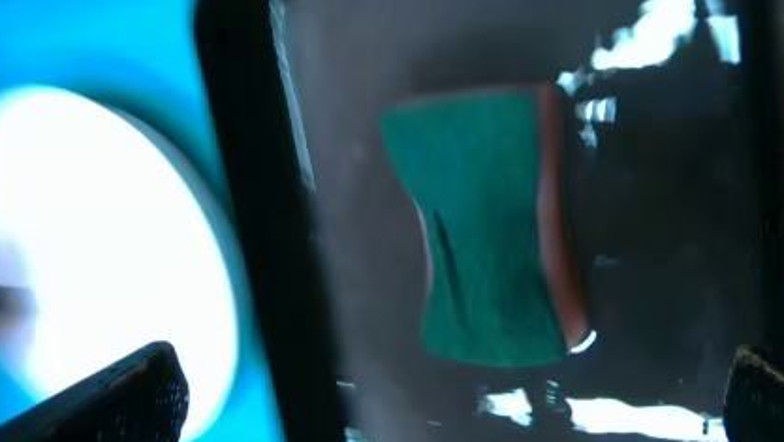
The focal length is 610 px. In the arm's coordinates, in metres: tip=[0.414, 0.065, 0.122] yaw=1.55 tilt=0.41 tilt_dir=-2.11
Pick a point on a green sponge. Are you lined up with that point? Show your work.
Green sponge: pixel (470, 140)
Spot straight below the gripper: (580, 178)
Gap right in the picture ≈ -0.032 m
Gap up in the picture ≈ 0.015 m
Picture right, in the arm's axes = (cos(yaw), sin(yaw)) = (cos(1.55), sin(1.55)) = (0.021, 1.000)
Picture up, in the arm's axes = (-sin(yaw), cos(yaw)) = (-1.000, 0.021)
Move = gap right × picture right + gap up × picture up = -0.032 × (0.021, 1.000) + 0.015 × (-1.000, 0.021) = (-0.016, -0.032) m
Goal = tip + move = (0.414, 0.065) + (-0.016, -0.032) = (0.398, 0.033) m
Distance to move = √((-0.016)² + (-0.032)²) = 0.036 m
Lined up (within 0.02 m)? 0.036 ≥ 0.02, so no
